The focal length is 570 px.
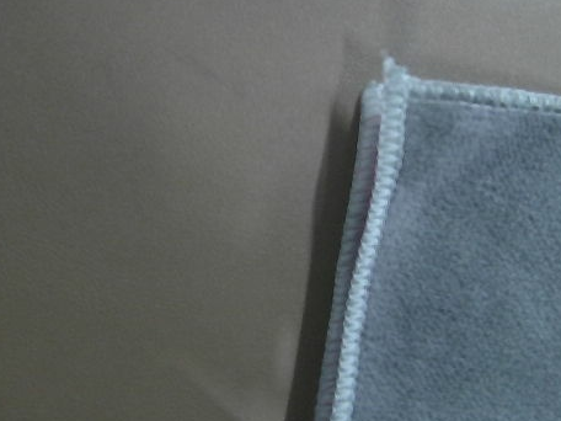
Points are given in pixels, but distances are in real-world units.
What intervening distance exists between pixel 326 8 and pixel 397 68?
26mm

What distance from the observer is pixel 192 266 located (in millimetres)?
153

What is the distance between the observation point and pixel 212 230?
0.505 ft

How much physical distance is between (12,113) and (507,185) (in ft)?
0.442

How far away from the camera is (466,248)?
163 mm

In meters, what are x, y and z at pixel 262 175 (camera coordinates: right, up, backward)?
(-0.005, 0.010, -0.156)

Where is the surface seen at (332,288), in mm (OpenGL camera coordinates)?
(15, -22, -160)

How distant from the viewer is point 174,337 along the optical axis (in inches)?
6.04

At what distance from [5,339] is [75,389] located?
2.1 centimetres

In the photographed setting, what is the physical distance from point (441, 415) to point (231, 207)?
8.3 cm

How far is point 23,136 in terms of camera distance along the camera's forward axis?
0.145 meters

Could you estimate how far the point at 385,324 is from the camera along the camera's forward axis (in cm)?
16.1

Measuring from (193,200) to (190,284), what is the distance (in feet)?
0.074

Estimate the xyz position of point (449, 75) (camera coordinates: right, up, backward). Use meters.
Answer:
(0.049, 0.039, -0.163)

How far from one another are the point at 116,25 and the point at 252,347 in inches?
3.63

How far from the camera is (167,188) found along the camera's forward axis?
0.151 m

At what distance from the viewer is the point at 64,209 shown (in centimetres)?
14.7

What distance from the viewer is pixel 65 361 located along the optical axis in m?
0.149
